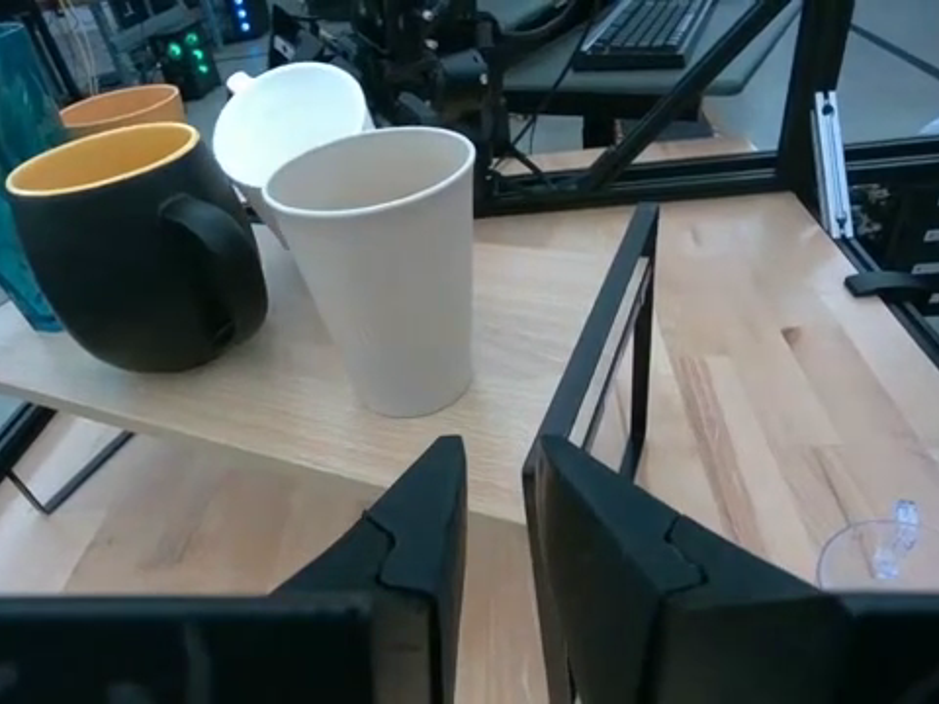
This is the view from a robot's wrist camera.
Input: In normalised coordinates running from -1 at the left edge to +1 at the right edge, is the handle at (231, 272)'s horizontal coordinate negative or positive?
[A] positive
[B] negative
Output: B
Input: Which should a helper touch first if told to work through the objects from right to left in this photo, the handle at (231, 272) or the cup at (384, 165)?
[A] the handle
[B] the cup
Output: B
